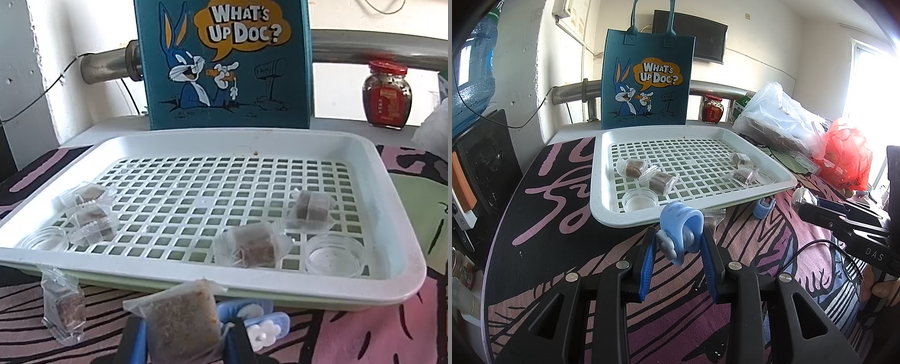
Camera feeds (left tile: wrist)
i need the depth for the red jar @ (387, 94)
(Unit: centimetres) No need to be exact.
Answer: Its depth is about 49 centimetres.
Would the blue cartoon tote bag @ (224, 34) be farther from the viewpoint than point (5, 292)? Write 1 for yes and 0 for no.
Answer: 1
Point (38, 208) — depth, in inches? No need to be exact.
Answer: I'd say 12 inches.
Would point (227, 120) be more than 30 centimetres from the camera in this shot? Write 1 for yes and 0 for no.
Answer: 1
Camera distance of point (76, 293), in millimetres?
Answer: Looks like 185 millimetres.
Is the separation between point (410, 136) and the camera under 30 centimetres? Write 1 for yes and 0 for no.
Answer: 0
